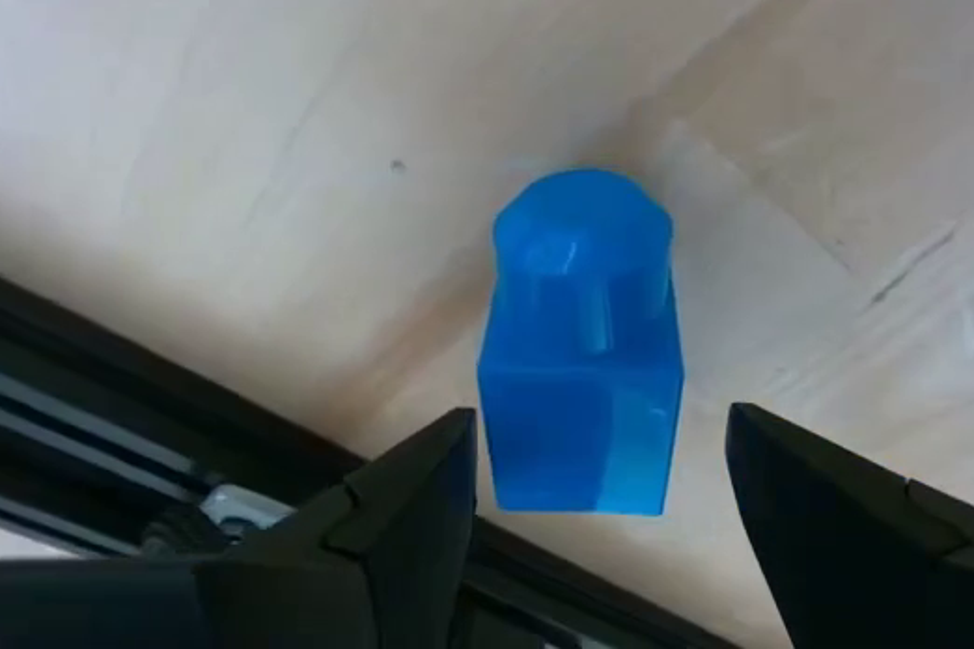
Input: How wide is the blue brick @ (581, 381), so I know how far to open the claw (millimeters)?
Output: 31 millimeters
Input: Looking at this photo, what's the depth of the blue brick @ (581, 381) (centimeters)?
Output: 9.4 centimeters
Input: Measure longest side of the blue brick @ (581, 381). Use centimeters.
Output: 5.9 centimeters
